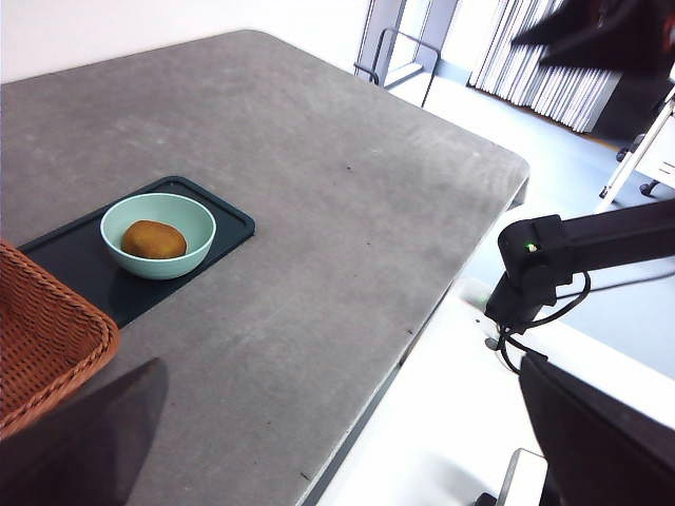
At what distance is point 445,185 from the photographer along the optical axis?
0.86 m

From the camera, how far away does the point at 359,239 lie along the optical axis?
69.5 centimetres

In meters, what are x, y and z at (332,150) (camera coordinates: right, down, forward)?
(-0.024, -0.188, 0.869)

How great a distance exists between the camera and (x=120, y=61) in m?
0.94

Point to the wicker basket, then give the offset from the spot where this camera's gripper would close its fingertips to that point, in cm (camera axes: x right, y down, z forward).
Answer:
(47, 337), offset (-28.1, 5.0, 32.9)

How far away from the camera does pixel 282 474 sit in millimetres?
425

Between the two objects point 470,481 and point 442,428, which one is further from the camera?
point 442,428

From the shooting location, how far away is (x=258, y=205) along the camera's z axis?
0.70 m

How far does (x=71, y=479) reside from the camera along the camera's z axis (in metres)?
0.09

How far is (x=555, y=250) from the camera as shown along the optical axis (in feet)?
1.70

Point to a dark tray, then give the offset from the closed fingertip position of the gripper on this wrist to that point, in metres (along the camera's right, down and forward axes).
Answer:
[227,224], offset (-0.162, -0.070, 0.529)

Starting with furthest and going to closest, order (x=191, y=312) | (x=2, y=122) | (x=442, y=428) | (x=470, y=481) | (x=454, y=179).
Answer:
(x=454, y=179) → (x=2, y=122) → (x=191, y=312) → (x=442, y=428) → (x=470, y=481)

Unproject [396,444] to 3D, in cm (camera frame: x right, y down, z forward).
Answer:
(4.9, 18.7, 47.1)

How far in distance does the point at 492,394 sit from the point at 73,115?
2.448 feet

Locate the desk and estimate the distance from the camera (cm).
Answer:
(347, 211), 74.0 cm

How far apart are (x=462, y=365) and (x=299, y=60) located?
0.86 metres

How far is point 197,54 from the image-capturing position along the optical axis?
1.04m

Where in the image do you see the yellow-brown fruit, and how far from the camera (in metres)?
(155, 238), 0.541 metres

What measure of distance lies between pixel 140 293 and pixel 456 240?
17.99 inches

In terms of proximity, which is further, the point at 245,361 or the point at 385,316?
the point at 385,316

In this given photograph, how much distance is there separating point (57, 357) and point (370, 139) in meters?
0.66
